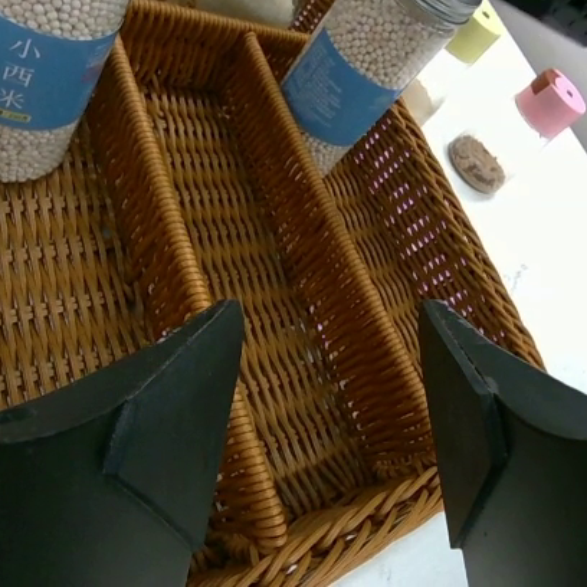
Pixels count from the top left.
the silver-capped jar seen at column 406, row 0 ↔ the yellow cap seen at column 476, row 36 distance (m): 0.18
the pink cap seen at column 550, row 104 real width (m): 0.05
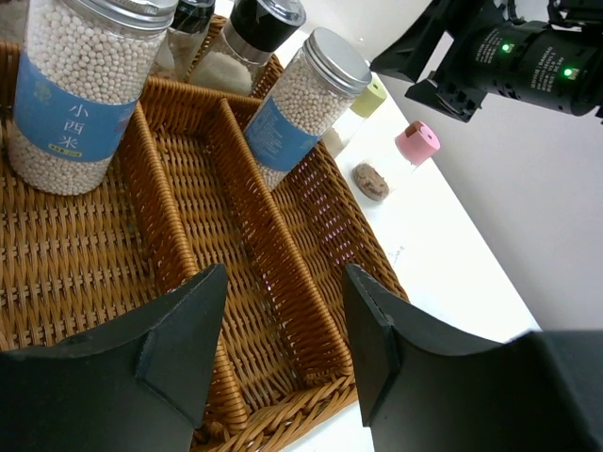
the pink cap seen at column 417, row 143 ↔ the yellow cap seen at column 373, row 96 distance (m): 0.08
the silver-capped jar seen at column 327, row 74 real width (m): 0.05
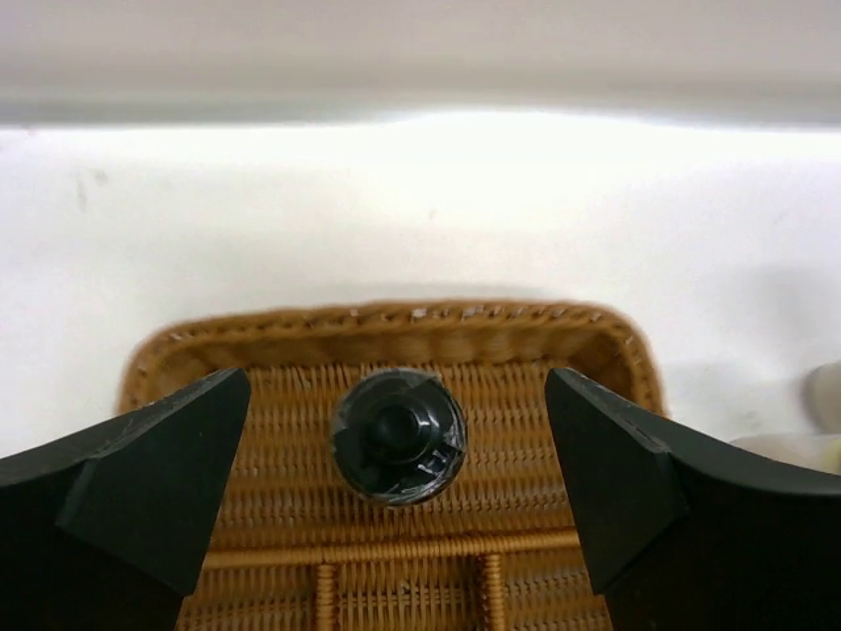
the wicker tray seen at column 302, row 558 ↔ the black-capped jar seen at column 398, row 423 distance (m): 0.10
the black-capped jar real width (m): 0.06
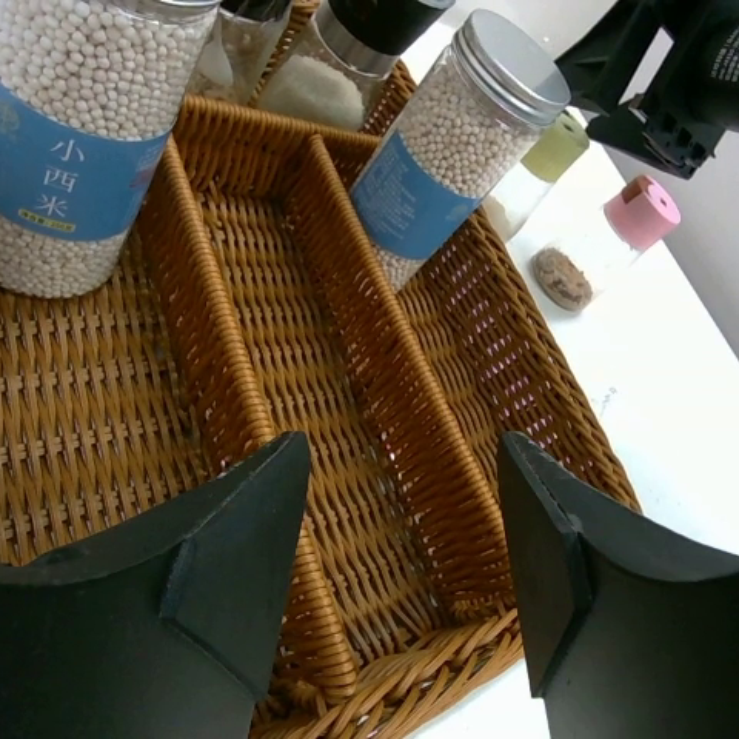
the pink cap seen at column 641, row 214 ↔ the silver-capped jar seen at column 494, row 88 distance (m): 0.22
